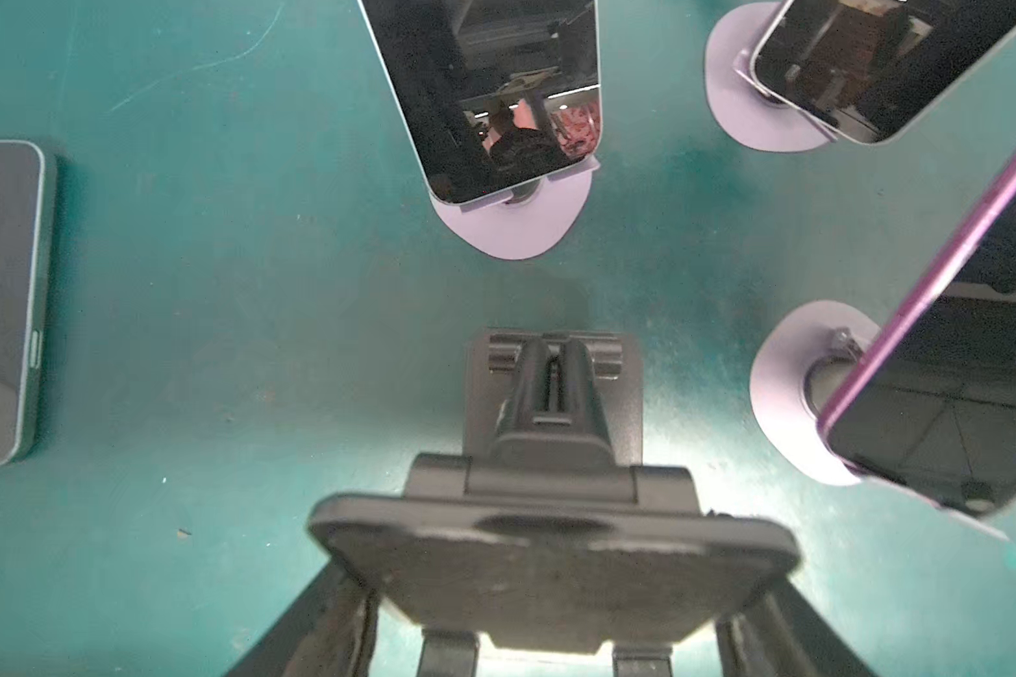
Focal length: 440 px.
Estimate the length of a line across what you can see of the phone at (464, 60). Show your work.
Actual size ~ 7.0 cm
Edges: (383, 64), (596, 55)
Size in the image = sqrt((596 - 383)**2 + (64 - 55)**2) = 213 px
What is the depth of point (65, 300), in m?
0.217
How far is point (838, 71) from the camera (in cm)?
18.2
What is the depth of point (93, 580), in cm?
20.4
